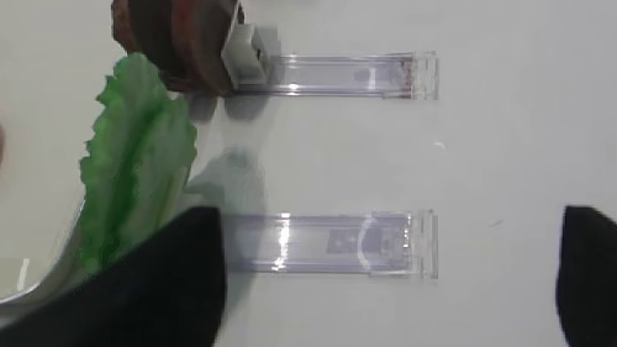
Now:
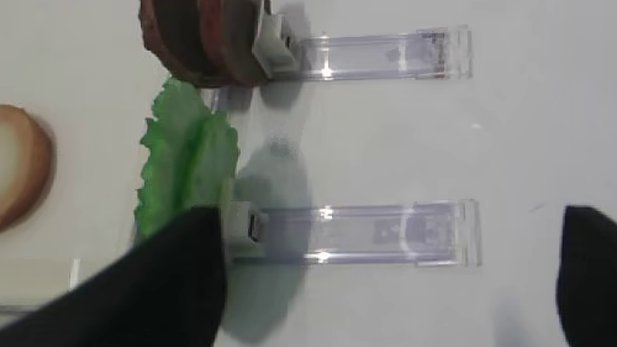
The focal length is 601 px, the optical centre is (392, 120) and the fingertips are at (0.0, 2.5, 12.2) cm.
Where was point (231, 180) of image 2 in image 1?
[184, 173]
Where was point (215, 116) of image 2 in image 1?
[174, 102]
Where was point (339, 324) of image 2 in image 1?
[286, 333]
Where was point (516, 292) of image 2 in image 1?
[474, 306]
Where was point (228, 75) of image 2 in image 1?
[194, 73]
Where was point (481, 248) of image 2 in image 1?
[438, 261]
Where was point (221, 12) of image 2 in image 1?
[195, 6]
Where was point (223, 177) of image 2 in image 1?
[177, 168]
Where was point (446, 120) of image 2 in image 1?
[409, 137]
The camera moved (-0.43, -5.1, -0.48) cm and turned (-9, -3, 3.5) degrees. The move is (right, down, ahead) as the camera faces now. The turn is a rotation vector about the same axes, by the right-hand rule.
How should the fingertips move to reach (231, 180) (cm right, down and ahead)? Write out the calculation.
Match in image 1: (184, 173)
Lens distortion: small
With the camera's turn undone = (184, 173) rotated by (9, 3, -3.5) degrees = (220, 90)
Disparity in y = 90 − 180 = -90 px
Pixels from centre = 90 − 120 = -30 px
Depth = (focal length × move down − pixels from centre × move ahead) / disparity = (601 × (-5.1) − (-30) × (-0.48)) / (-90) = (-3065.1 − 14.4) / (-90) = -3079.5 / (-90) = 34.2 cm
Right of the camera = (x − centre x) × depth / focal length = (231 − 392) × 34.2 / 601 = -9.2 cm
Down from the camera = (y − centre y) × depth / focal length = (180 − 120) × 34.2 / 601 = 3.4 cm
From the fingertips = (right, down, depth) − fingertips = (-9.2, 3.4, 34.2) − (0.0, 2.5, 12.2) = (-9.2, 0.9, 22.0) cm
Between the fingers? no
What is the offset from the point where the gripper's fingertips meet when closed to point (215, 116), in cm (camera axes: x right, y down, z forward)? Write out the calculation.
Match in image 1: (174, 102)
Lens distortion: small
With the camera's turn undone = (174, 102) rotated by (9, 3, -3.5) degrees = (202, 20)
Disparity in y = 20 − 116 = -96 px
Pixels from centre = 20 − 120 = -100 px
Depth = (focal length × move down − pixels from centre × move ahead) / disparity = (601 × (-5.1) − (-100) × (-0.48)) / (-96) = (-3065.1 − 48) / (-96) = -3113.1 / (-96) = 32.4 cm
Right of the camera = (x − centre x) × depth / focal length = (215 − 392) × 32.4 / 601 = -9.5 cm
Down from the camera = (y − centre y) × depth / focal length = (116 − 120) × 32.4 / 601 = -0.2 cm
From the fingertips = (right, down, depth) − fingertips = (-9.5, -0.2, 32.4) − (0.0, 2.5, 12.2) = (-9.5, -2.7, 20.2) cm
Between the fingers? no
